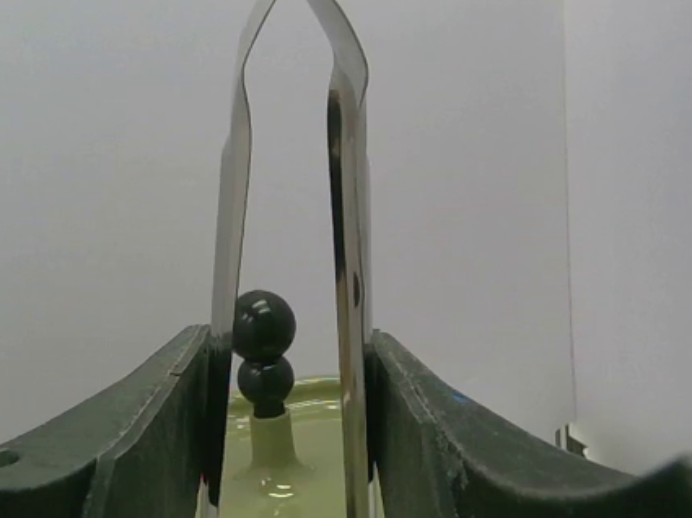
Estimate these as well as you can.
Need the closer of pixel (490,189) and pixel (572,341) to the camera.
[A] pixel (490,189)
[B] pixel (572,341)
A
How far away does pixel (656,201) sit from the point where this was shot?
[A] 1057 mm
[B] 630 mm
B
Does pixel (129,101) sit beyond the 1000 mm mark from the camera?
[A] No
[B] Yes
A
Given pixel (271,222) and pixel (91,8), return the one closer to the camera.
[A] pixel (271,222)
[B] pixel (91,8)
B
